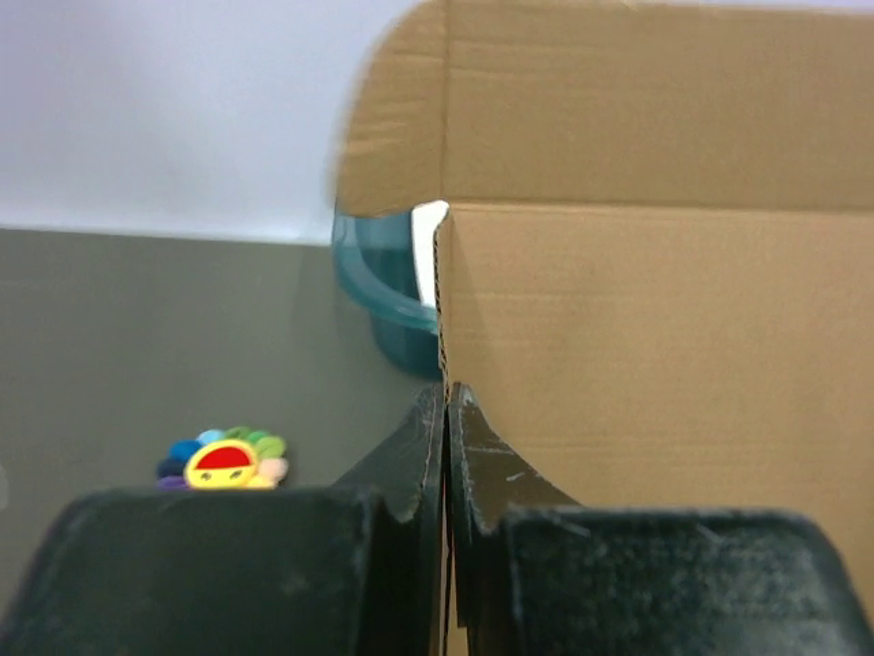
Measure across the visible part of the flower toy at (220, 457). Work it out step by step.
Physical span ≈ 6.5 cm
Edges: (168, 457), (283, 457)
Span in pixels = 283 - 168 = 115 px
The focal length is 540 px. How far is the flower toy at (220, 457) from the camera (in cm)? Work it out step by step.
Depth = focal length * physical span / span in pixels = 540 * 6.5 / 115 = 30.5 cm
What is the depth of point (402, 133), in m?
0.15
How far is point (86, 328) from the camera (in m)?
0.39
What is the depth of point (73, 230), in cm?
48.4
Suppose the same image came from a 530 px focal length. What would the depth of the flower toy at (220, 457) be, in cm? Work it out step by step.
Depth = focal length * physical span / span in pixels = 530 * 6.5 / 115 = 30.0 cm
